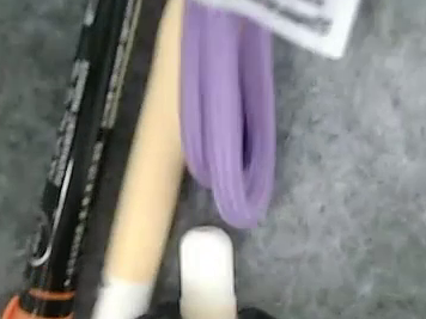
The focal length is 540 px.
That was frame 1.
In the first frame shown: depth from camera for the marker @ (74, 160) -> Somewhere near 4in.
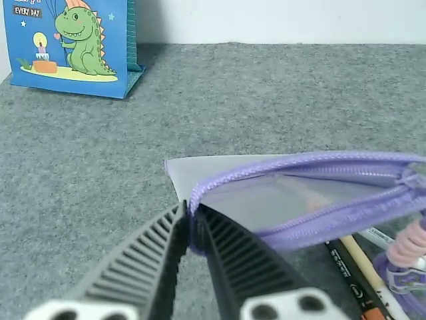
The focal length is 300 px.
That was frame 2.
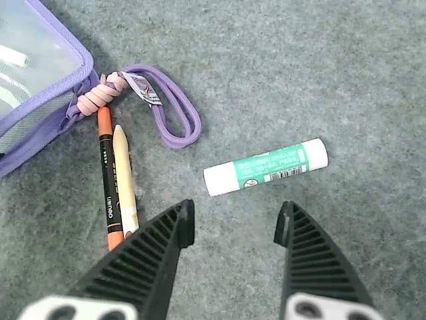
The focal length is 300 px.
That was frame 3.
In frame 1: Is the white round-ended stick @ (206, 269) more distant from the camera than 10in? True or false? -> false
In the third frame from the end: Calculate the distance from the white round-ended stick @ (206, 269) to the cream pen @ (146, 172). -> Just about 1in.
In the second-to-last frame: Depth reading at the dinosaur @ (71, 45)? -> Maybe 17in.
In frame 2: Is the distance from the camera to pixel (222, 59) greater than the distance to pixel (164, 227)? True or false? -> true
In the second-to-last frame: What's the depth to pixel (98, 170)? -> Maybe 14in.
